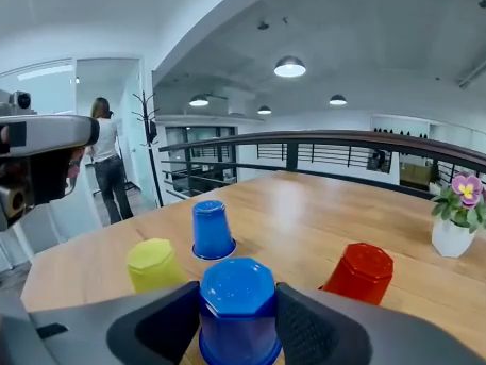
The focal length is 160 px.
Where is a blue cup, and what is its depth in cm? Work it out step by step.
Position in the image: (213, 243)
Endpoints: (194, 229), (229, 229)
Size in pixels = 229 − 194 = 35 px
Real size ≈ 5.3 cm
Depth = focal length × real size ÷ size in pixels = 160 × 5.3 ÷ 35 = 24.2 cm
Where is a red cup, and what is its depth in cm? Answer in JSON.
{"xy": [362, 275], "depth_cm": 10.3}
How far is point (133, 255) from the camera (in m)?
0.135
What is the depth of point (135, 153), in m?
2.684
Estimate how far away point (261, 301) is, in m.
0.084
